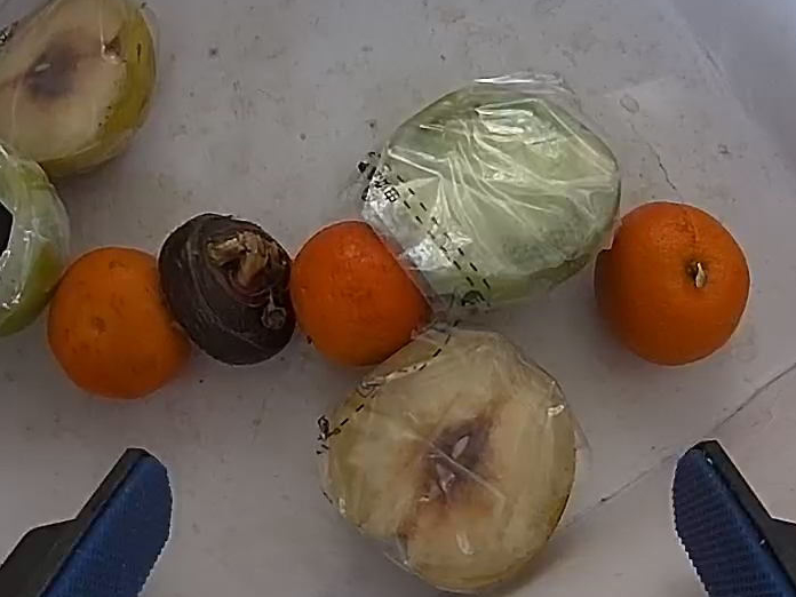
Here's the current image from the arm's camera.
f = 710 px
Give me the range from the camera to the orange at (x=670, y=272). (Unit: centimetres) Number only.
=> 17.5
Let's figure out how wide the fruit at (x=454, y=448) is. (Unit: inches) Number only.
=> 2.4
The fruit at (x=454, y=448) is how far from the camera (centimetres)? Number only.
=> 16.8
